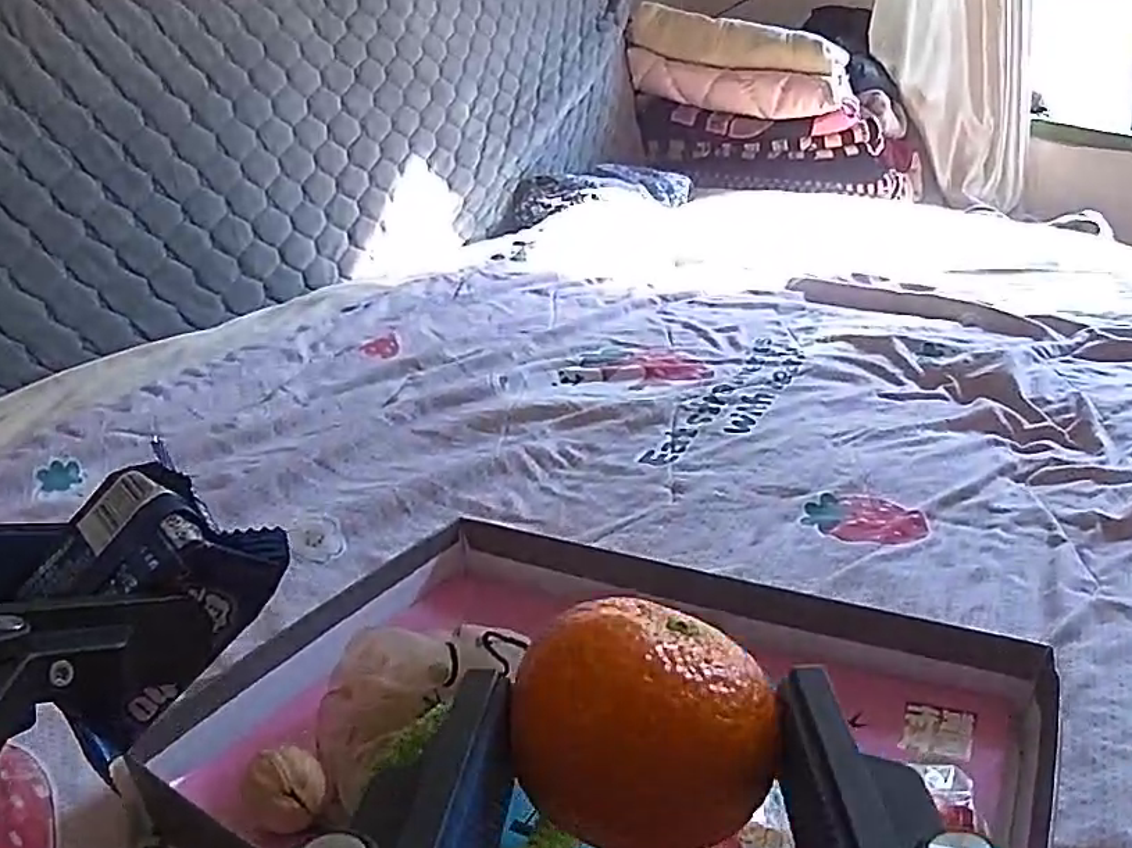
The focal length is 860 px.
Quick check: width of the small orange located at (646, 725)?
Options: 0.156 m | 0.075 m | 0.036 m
0.036 m

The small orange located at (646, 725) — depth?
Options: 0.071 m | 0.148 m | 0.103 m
0.103 m

